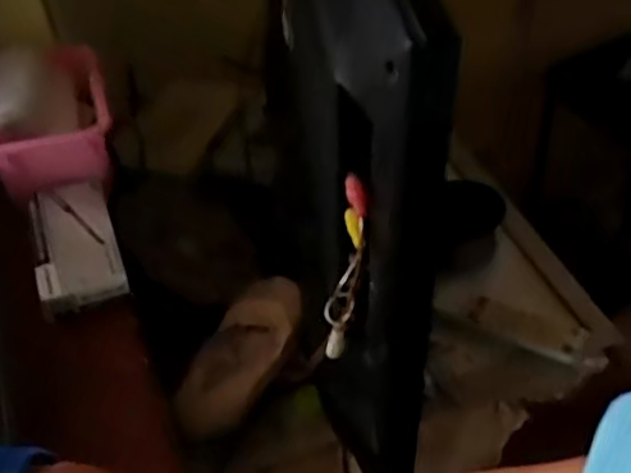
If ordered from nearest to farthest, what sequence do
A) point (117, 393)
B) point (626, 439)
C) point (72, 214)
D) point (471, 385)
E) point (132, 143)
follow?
1. point (626, 439)
2. point (117, 393)
3. point (72, 214)
4. point (471, 385)
5. point (132, 143)

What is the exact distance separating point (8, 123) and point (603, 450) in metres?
0.60

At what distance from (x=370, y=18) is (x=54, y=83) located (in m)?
0.46

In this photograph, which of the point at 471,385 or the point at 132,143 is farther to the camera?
the point at 132,143

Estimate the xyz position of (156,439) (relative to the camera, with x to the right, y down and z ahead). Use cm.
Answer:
(-11.9, 15.2, 59.8)

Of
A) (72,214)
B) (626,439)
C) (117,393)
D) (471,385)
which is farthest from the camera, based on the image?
(471,385)

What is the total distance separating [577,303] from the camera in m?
0.90

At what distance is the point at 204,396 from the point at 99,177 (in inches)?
9.26

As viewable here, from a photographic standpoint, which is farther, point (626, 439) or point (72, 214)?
point (72, 214)

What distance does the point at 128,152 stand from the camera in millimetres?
1064

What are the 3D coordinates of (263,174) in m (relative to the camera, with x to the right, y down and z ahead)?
(-0.071, -0.084, 1.077)

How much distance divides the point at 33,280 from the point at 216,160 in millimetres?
407

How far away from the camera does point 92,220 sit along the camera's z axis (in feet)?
2.41

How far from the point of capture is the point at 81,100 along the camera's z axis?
85.2 cm

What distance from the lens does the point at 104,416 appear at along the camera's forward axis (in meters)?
0.60

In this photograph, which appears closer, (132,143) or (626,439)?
(626,439)

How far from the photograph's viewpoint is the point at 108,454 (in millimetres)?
585

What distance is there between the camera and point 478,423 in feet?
2.64

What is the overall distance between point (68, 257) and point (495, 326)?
44.7 cm

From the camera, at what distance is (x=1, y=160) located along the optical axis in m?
0.72

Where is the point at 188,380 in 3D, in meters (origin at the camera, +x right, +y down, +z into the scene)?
(-0.124, 0.141, 0.782)

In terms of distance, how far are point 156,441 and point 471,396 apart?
358 millimetres

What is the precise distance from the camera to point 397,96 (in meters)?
0.41
